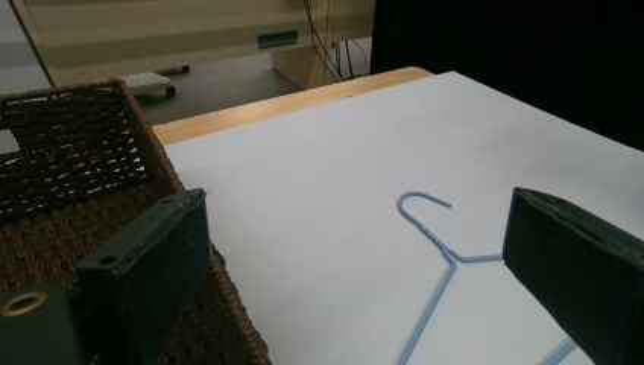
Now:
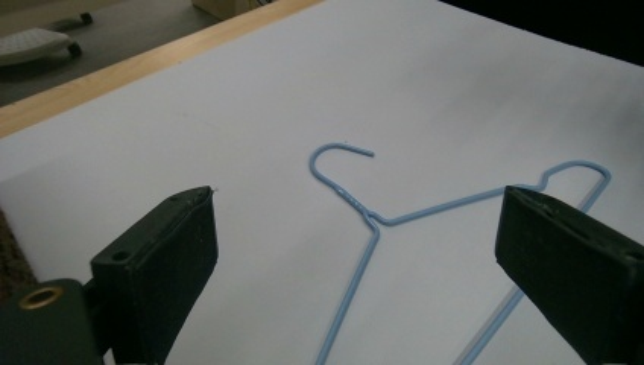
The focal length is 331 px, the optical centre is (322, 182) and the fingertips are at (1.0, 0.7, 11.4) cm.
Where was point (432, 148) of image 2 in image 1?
[501, 208]
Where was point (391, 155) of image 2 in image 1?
[466, 208]
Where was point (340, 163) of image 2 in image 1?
[423, 208]
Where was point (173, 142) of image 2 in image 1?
[289, 170]
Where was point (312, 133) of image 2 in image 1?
[398, 180]
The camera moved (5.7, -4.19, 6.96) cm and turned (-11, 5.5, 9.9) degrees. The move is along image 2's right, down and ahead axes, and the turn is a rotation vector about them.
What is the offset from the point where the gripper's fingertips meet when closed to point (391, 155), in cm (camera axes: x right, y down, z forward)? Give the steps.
Same point in image 1: (466, 208)
Lens distortion: small
With the camera's turn undone = (466, 208) rotated by (11, -5.5, -9.9) degrees = (428, 123)
Parallax in x = 428 - 391 = 37 px
Pixels from centre = 428 - 322 = 106 px
Depth = (focal length * move right - pixels from centre * move ahead) / parallax = (331 * 5.7 - 106 * 6.96) / 37 = (1886.7 - 737.76) / 37 = 1148.94 / 37 = 31.1 cm
Right of the camera = (x - centre x) * depth / focal length = (391 - 322) * 31.1 / 331 = 6.5 cm
Down from the camera = (y - centre y) * depth / focal length = (155 - 182) * 31.1 / 331 = -2.5 cm
From the fingertips = (right, down, depth) - fingertips = (6.5, -2.5, 31.1) - (1.0, 0.7, 11.4) = (5.5, -3.2, 19.7) cm
Between the fingers? no
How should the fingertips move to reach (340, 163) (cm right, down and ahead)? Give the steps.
Same point in image 1: (423, 208)
Lens distortion: small
With the camera's turn undone = (423, 208) rotated by (11, -5.5, -9.9) degrees = (387, 130)
Parallax in x = 387 - 340 = 47 px
Pixels from centre = 387 - 322 = 65 px
Depth = (focal length * move right - pixels from centre * move ahead) / parallax = (331 * 5.7 - 65 * 6.96) / 47 = (1886.7 - 452.4) / 47 = 1434.3 / 47 = 30.5 cm
Right of the camera = (x - centre x) * depth / focal length = (340 - 322) * 30.5 / 331 = 1.7 cm
Down from the camera = (y - centre y) * depth / focal length = (163 - 182) * 30.5 / 331 = -1.8 cm
From the fingertips = (right, down, depth) - fingertips = (1.7, -1.8, 30.5) - (1.0, 0.7, 11.4) = (0.7, -2.5, 19.1) cm
Between the fingers? no
